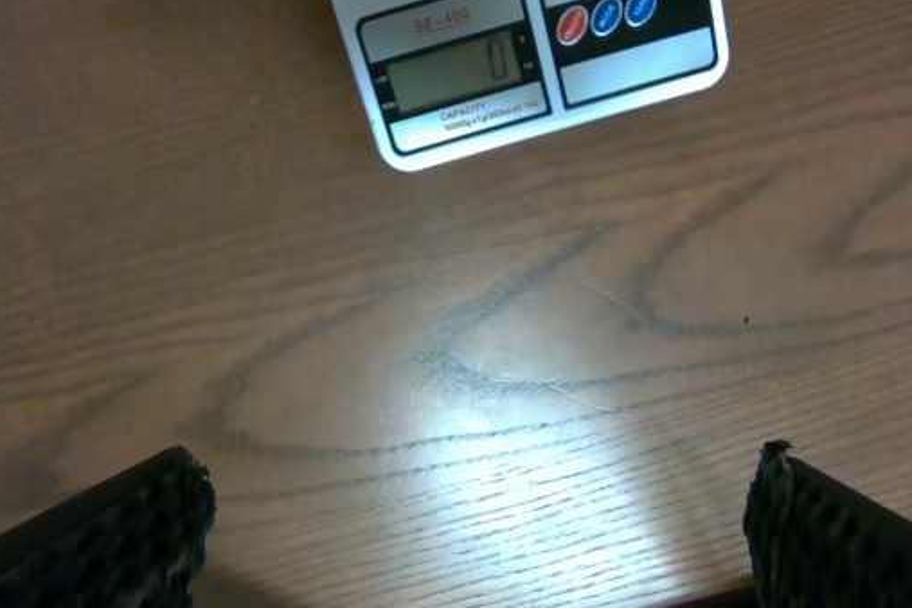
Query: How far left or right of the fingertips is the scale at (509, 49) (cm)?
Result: right: 1.1 cm
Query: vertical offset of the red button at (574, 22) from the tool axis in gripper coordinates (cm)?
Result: up: 6.4 cm
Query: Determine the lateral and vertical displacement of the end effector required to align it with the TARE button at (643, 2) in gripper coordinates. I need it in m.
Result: right: 0.064 m, up: 0.071 m
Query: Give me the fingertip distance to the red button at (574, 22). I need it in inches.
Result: ~7.9 in
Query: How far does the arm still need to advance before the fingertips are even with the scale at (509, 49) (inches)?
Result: ~7.2 in
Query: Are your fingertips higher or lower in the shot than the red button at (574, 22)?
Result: lower
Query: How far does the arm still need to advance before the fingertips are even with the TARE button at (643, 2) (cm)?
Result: ~19.0 cm
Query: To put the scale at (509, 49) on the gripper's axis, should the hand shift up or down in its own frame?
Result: up
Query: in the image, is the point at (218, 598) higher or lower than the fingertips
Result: lower
